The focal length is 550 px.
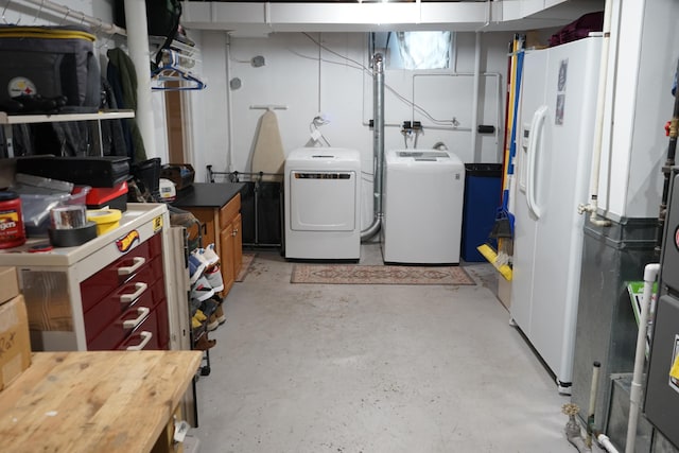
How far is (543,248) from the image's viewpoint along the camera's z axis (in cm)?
305

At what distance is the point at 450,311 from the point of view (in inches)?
158

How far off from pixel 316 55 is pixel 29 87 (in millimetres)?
3859

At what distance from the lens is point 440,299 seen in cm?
425

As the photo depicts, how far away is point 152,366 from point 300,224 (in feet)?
11.7

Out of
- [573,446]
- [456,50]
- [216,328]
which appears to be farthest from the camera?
[456,50]

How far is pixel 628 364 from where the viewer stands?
2.33m

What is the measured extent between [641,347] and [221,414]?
72.9 inches

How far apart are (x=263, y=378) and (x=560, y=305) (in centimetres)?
162

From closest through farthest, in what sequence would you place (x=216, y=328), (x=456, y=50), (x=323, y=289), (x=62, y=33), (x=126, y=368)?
(x=126, y=368) → (x=62, y=33) → (x=216, y=328) → (x=323, y=289) → (x=456, y=50)

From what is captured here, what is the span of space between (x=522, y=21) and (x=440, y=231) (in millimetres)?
1839

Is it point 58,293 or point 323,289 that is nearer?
point 58,293

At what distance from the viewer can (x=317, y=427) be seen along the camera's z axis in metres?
2.58

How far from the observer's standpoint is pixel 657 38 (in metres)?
2.06

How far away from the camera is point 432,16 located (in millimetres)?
4406

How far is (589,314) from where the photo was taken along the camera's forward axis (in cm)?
247

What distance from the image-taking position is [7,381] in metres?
1.40

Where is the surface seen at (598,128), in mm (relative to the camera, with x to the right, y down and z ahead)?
(1106, -416, 2357)

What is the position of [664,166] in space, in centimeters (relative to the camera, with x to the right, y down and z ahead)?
(123, -23, 209)

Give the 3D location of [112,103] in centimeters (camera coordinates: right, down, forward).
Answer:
(-126, -69, 308)

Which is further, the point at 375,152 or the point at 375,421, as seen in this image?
the point at 375,152

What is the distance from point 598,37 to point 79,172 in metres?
2.26

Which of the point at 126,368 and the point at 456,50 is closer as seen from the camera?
the point at 126,368
